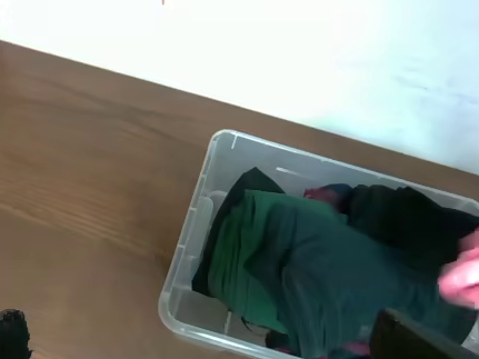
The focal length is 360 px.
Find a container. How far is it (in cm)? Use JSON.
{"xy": [196, 316], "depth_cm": 49.2}
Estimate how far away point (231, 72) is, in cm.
66.0
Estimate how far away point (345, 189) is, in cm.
49.2
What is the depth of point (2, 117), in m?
0.638
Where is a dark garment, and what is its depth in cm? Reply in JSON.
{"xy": [335, 277], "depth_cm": 38.7}
